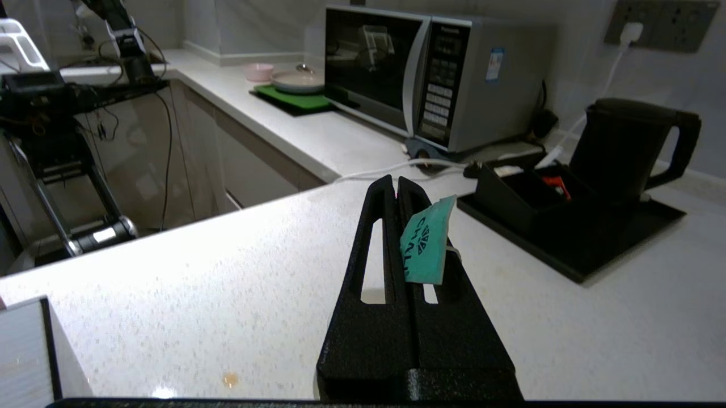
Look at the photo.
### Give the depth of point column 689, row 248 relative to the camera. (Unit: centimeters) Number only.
59.6

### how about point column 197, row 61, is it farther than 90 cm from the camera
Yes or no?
Yes

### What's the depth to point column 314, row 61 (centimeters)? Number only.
168.5

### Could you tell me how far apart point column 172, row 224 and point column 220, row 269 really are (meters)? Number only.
1.458

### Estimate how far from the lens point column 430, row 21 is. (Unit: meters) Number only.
0.733

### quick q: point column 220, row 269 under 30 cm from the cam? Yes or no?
No

